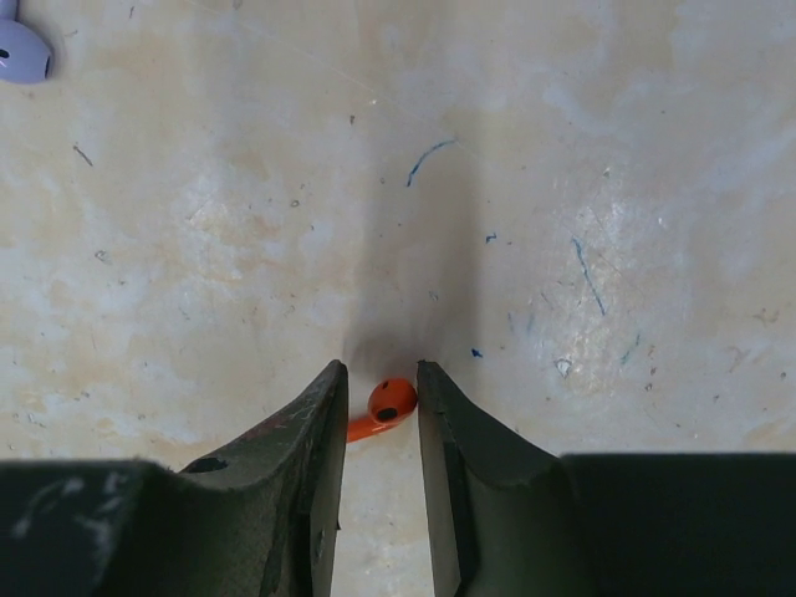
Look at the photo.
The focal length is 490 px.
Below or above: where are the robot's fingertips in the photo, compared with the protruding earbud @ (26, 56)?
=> Below.
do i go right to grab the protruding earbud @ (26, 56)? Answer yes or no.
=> No.
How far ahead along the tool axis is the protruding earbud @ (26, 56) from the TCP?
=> 2.2 inches.
